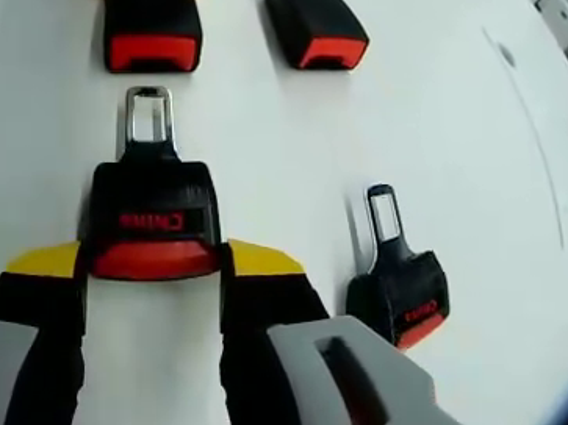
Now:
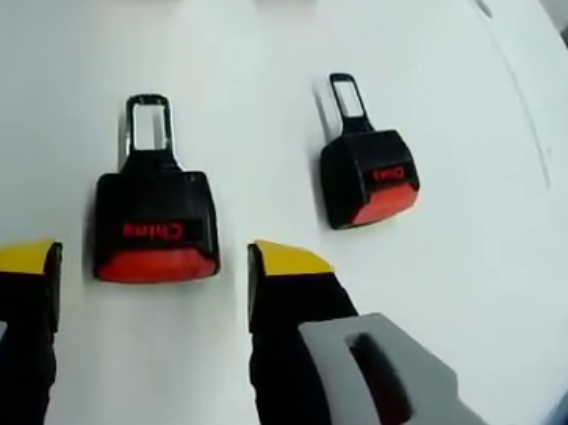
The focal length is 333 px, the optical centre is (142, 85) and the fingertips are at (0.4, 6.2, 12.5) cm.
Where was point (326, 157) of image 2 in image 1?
[355, 291]
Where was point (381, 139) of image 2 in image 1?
[417, 270]
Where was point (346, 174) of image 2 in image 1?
[377, 313]
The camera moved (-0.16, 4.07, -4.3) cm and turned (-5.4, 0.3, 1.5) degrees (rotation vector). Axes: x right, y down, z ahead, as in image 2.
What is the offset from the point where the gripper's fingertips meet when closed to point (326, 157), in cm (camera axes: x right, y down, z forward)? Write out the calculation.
Match in image 1: (355, 291)
Lens distortion: too large to triangulate
Depth by eye ≈ 15.6 cm
Right of the camera ≈ 9.8 cm
Down from the camera ≈ 3.8 cm
From the fingertips = (right, down, depth) - fingertips = (9.8, 3.8, 15.6) - (0.4, 6.2, 12.5) = (9.4, -2.4, 3.1) cm
Between the fingers? no
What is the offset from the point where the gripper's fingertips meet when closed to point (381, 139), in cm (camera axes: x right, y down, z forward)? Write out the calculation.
Match in image 1: (417, 270)
Lens distortion: too large to triangulate
Depth by eye ≈ 14.7 cm
Right of the camera ≈ 13.1 cm
Down from the camera ≈ 3.0 cm
From the fingertips = (right, down, depth) - fingertips = (13.1, 3.0, 14.7) - (0.4, 6.2, 12.5) = (12.7, -3.2, 2.2) cm
Between the fingers? no
